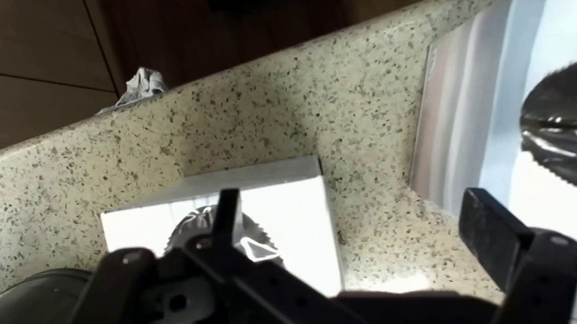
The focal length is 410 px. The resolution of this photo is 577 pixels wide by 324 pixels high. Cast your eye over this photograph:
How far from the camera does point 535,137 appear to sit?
0.183 meters

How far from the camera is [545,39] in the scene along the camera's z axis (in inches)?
7.05

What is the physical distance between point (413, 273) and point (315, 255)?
16.2cm

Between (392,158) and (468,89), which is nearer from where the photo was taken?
(468,89)

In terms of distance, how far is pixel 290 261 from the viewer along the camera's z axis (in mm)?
193

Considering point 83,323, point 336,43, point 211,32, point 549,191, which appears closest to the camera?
point 83,323

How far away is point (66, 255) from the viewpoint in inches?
13.38

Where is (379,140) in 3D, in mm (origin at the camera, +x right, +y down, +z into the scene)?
(70, -17, 315)

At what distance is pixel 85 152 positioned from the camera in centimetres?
33.1

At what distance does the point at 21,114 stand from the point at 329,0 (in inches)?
32.06

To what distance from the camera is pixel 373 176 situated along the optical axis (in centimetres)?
31.8

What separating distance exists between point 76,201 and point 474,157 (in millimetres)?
302

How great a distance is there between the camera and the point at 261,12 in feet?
3.774

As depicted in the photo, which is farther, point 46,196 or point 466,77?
point 46,196

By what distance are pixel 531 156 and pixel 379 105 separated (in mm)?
141

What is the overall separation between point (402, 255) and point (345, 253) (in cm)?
4.4

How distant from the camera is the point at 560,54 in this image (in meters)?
0.179

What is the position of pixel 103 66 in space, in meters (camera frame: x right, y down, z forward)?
(-0.505, -0.263, 1.100)

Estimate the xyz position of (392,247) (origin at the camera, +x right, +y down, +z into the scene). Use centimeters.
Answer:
(8.2, 6.8, 32.2)

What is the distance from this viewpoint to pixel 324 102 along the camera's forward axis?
315mm

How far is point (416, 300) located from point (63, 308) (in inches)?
11.48

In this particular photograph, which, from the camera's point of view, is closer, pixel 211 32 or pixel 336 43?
pixel 336 43

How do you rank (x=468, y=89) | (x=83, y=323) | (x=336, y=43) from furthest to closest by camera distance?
(x=336, y=43), (x=468, y=89), (x=83, y=323)
